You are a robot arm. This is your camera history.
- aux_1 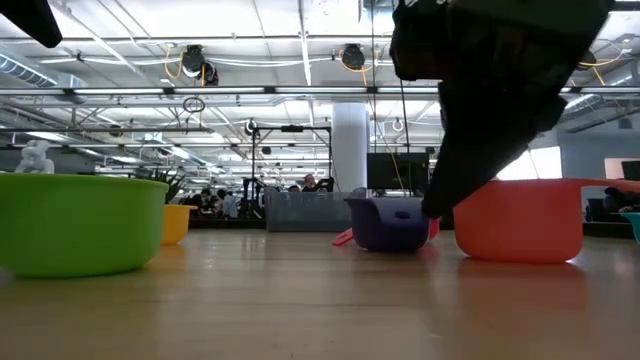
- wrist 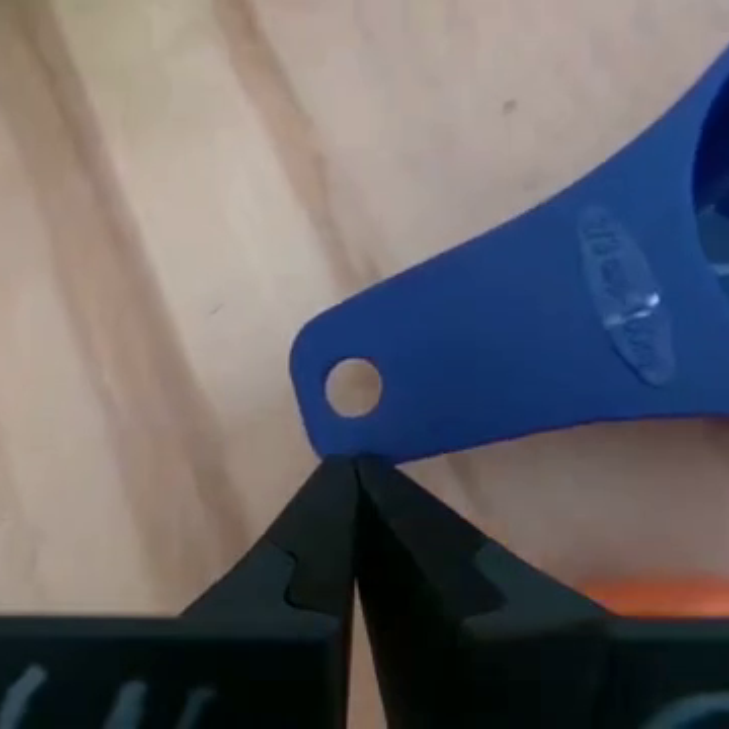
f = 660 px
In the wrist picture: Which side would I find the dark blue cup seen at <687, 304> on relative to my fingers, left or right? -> right
